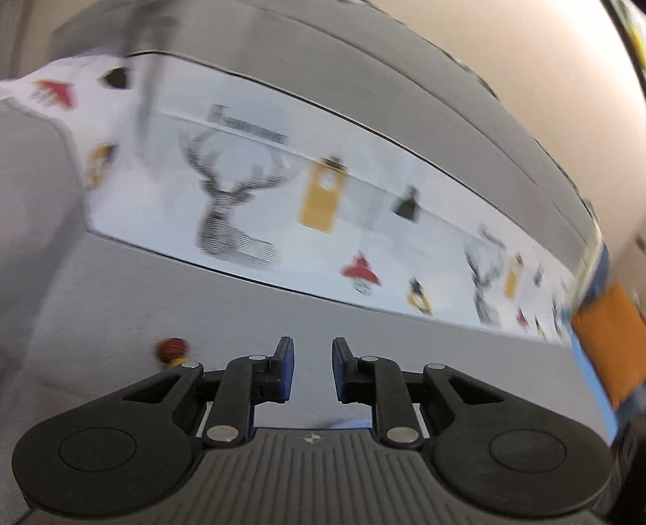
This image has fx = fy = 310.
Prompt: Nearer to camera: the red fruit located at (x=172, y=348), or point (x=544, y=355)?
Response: The red fruit located at (x=172, y=348)

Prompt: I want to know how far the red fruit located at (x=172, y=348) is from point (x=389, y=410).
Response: 25.2 centimeters

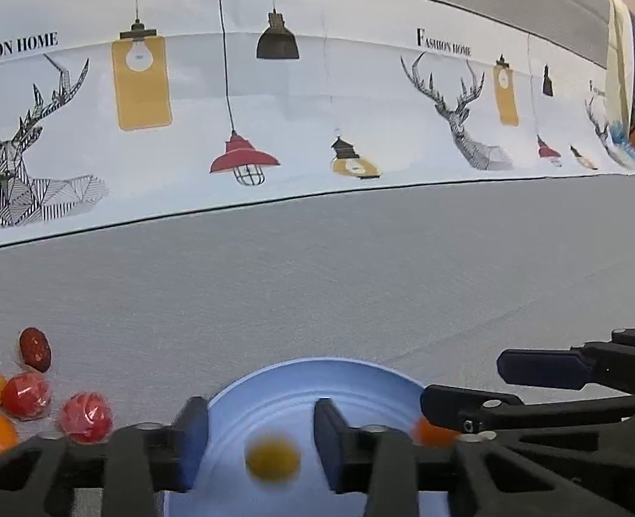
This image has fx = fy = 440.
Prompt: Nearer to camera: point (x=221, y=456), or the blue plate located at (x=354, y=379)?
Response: Point (x=221, y=456)

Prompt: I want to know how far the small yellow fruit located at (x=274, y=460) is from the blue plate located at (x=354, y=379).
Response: 7.6 centimeters

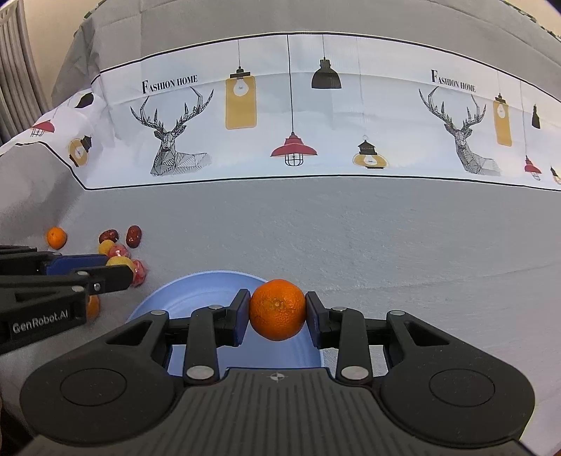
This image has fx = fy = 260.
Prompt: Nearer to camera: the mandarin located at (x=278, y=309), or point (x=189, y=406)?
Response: Point (x=189, y=406)

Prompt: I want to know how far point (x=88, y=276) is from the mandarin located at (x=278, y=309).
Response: 11.3 centimeters

